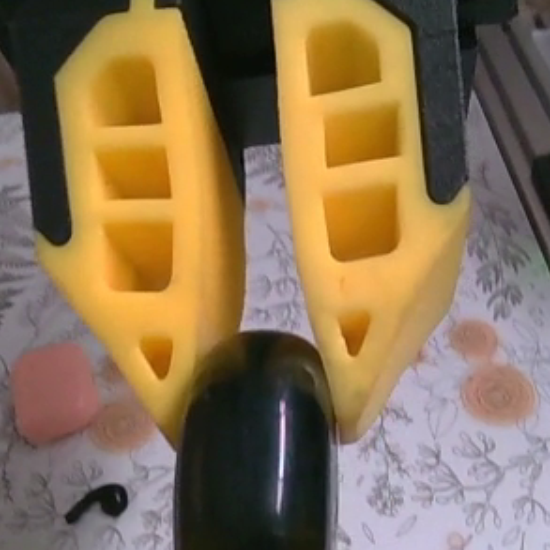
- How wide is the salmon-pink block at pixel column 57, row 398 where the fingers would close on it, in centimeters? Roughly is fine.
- 4 cm.
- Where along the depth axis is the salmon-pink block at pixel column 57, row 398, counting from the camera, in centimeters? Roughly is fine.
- 39 cm.
